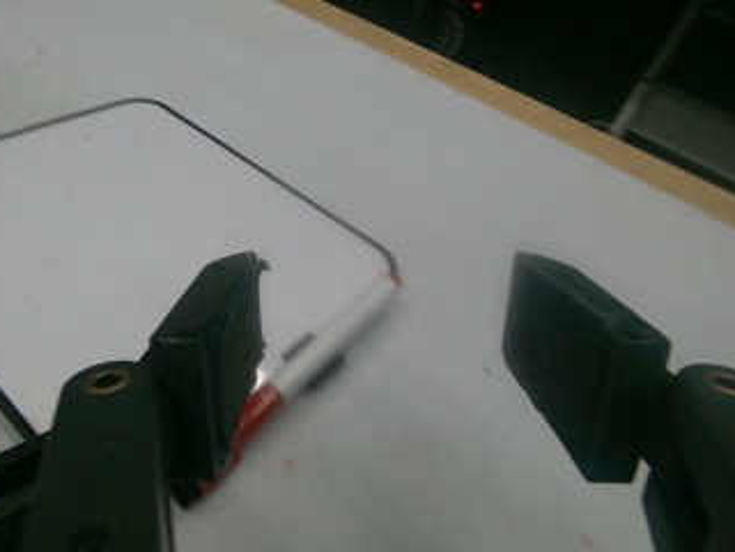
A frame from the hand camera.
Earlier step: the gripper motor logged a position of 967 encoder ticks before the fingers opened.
<question>Work out how far the spot at (184, 169) is from the camera's viewpoint. Report lengths in inches. Round it.</question>
<answer>10</answer>
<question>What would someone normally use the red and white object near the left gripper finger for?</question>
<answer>Writing or drawing</answer>
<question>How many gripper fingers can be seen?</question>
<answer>There are two gripper fingers.</answer>
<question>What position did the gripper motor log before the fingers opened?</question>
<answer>967 encoder ticks</answer>
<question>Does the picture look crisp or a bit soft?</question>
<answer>A bit soft and blurry</answer>
